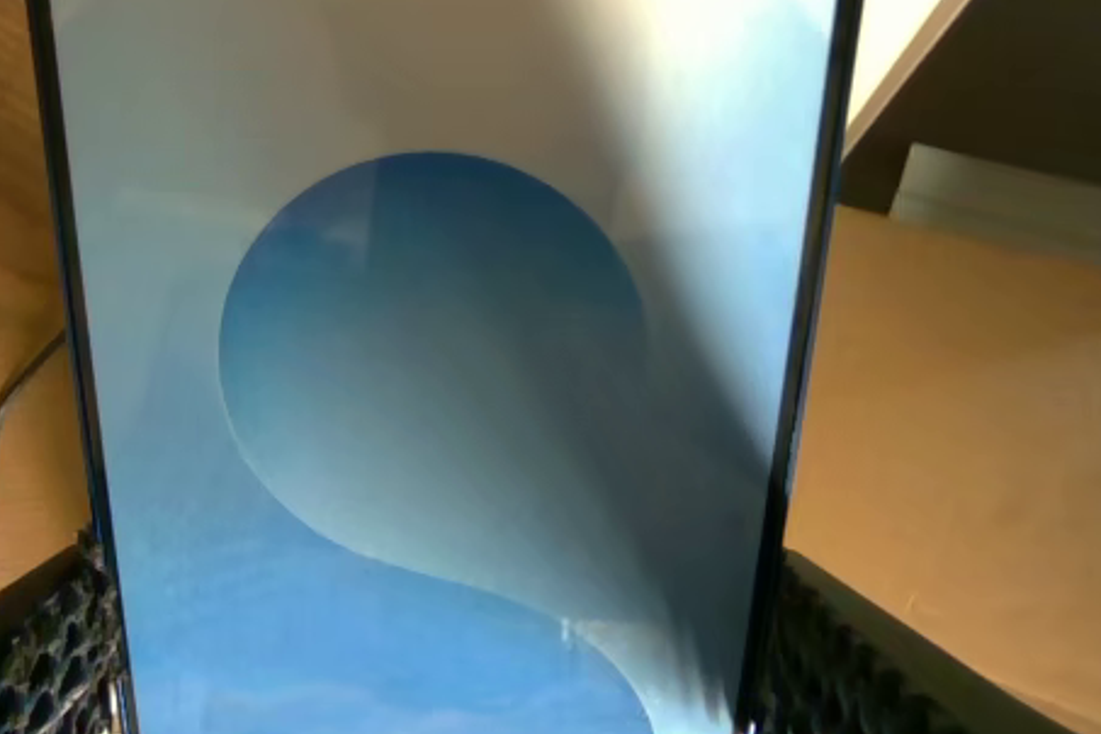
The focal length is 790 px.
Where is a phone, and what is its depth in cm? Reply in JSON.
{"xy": [441, 103], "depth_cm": 7.3}
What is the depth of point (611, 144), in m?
0.07
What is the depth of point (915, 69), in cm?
67.5
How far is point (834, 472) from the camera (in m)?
0.79
